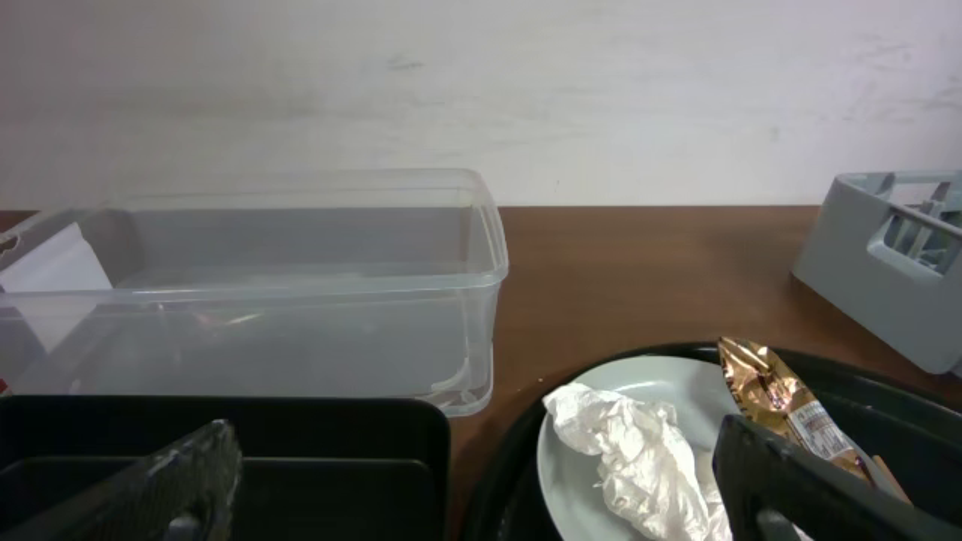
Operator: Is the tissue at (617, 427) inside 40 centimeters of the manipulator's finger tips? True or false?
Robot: true
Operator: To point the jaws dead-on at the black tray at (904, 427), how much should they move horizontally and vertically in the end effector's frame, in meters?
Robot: 0.277 meters right, then 0.159 meters down
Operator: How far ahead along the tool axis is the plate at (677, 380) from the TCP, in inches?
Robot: 7.8 inches
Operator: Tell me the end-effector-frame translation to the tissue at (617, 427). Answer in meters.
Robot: 0.078 meters right, then 0.131 meters down, then 0.141 meters forward
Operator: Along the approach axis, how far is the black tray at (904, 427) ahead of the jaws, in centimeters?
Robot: 17.0 centimeters
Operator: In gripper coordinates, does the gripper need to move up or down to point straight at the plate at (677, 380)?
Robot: down
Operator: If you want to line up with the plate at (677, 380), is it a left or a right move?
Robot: right
